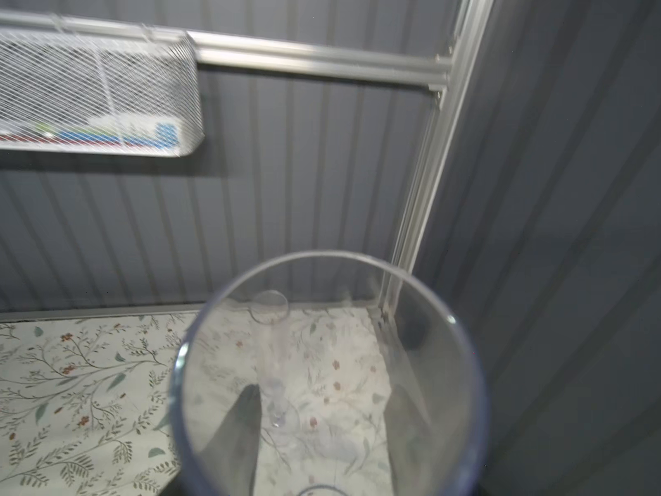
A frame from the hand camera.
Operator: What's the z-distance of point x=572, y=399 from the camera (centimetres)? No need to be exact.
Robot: I'd say 28 centimetres.
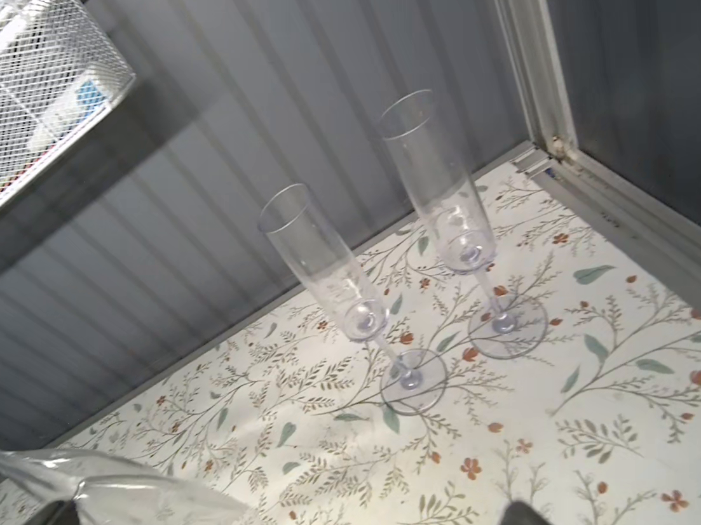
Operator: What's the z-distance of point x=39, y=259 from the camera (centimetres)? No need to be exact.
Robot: I'd say 55 centimetres.
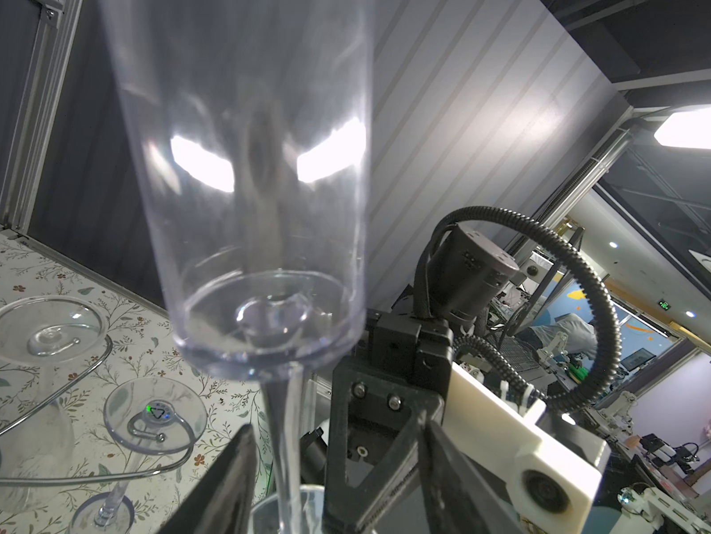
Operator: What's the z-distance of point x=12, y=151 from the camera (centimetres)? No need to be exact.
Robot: I'd say 57 centimetres.
